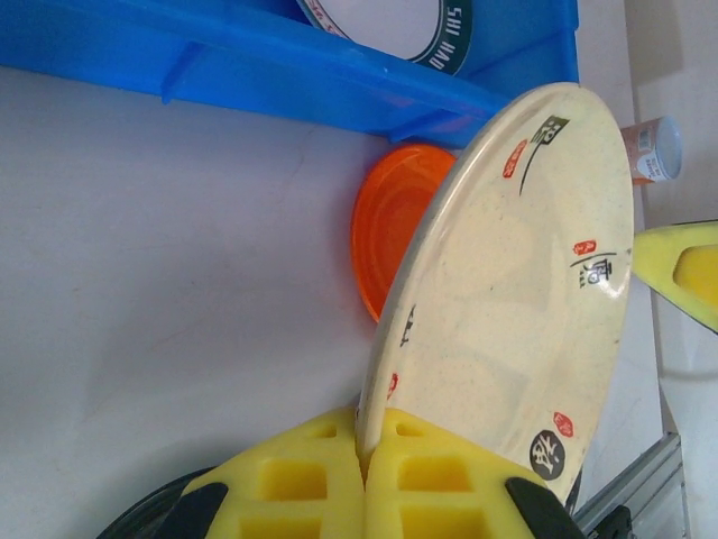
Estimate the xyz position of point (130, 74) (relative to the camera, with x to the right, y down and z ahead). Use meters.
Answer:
(-0.099, -0.084, 0.188)

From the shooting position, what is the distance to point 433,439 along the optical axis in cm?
7.6

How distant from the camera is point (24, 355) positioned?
187 millimetres

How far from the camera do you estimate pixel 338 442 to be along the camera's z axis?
0.08m

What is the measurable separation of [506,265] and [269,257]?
0.16 meters

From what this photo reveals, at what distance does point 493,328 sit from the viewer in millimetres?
140

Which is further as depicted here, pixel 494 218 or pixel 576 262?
pixel 576 262

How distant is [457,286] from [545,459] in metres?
0.09

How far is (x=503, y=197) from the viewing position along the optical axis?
0.12 meters

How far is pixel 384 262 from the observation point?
308mm

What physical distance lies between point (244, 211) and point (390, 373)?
197 millimetres

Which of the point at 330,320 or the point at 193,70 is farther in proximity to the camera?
the point at 330,320

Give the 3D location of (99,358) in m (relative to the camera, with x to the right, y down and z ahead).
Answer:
(-0.121, 0.042, 0.204)

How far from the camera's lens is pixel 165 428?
8.64 inches

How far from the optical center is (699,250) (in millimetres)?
160

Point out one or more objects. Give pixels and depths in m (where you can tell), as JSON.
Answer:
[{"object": "blue plastic bin", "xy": [282, 67]}, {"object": "countertop", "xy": [169, 282], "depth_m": 0.225}, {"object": "cream plate", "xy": [505, 316], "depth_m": 0.144}, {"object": "orange plate", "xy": [393, 236], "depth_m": 0.315}]

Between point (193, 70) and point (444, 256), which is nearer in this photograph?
point (444, 256)

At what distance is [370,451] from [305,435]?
0.01 m
